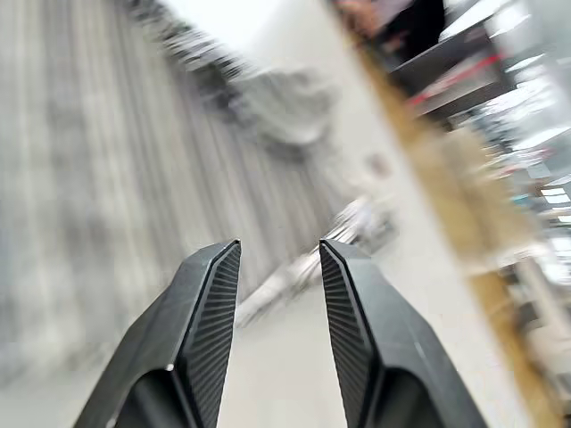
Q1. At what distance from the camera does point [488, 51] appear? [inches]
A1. approx. 23.8 inches

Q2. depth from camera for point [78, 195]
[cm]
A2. approx. 13.5 centimetres

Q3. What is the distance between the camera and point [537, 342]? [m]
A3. approx. 0.473 metres

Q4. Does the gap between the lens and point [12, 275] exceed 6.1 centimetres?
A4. yes

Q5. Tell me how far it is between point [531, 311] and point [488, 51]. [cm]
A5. approx. 56.5 centimetres

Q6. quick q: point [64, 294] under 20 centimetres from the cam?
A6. yes

